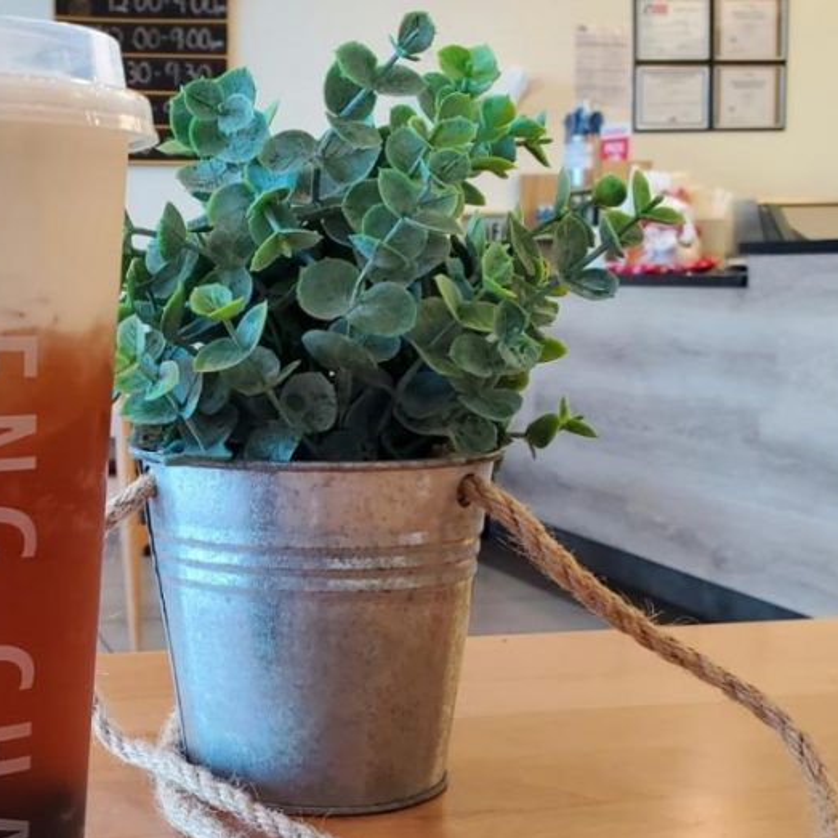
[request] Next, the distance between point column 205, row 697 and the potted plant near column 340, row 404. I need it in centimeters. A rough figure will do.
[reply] roughly 9 cm
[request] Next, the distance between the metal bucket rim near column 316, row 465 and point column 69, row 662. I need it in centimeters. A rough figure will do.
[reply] roughly 11 cm
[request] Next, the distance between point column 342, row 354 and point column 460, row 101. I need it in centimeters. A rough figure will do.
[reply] roughly 8 cm
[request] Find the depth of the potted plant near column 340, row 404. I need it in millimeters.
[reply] roughly 560 mm
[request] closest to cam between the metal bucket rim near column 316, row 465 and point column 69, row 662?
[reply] point column 69, row 662
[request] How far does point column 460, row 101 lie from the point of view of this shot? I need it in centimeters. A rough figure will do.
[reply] roughly 56 cm
